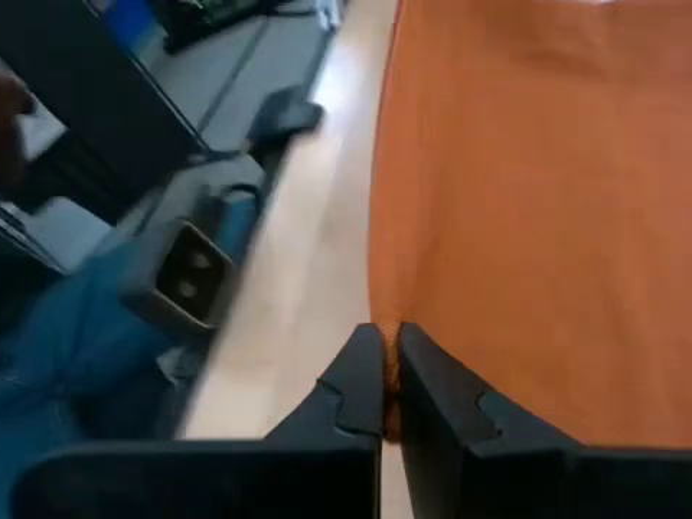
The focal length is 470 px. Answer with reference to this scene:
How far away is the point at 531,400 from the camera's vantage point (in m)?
0.152

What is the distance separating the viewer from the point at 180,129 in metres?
2.136

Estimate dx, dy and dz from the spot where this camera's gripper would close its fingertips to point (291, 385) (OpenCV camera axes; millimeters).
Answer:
(-35, 35, 93)

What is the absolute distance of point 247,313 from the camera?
0.796ft

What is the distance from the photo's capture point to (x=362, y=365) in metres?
0.081

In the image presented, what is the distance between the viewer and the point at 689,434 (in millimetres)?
131

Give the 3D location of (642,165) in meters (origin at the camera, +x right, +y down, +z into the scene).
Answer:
(0.122, -0.039, 0.190)

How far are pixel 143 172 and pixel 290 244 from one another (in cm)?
205.2

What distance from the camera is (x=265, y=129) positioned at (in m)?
0.348

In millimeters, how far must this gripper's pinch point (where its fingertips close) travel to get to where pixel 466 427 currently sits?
47

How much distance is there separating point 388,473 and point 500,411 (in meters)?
0.108

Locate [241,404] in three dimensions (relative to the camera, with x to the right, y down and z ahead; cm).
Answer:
(-4.6, 6.4, 20.7)

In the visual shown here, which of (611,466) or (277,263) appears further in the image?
(277,263)

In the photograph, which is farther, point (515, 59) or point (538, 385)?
point (515, 59)

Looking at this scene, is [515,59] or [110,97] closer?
[515,59]

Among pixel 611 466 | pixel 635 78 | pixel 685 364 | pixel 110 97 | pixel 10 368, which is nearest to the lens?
pixel 611 466

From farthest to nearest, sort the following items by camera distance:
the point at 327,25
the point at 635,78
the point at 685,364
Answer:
1. the point at 327,25
2. the point at 635,78
3. the point at 685,364

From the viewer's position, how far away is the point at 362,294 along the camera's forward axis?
8.52 inches

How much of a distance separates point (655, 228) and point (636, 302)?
33mm

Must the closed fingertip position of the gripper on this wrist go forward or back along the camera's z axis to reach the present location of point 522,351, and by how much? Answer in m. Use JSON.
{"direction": "forward", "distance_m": 0.053}

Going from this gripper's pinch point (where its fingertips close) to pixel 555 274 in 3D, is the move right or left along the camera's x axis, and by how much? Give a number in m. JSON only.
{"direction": "right", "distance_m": 0.067}

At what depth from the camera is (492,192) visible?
20.0 centimetres

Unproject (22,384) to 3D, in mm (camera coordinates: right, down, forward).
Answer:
(-459, 177, 662)

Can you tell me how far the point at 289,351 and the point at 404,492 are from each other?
8.3 cm

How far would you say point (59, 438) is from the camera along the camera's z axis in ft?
2.021

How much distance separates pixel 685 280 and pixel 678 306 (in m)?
0.011
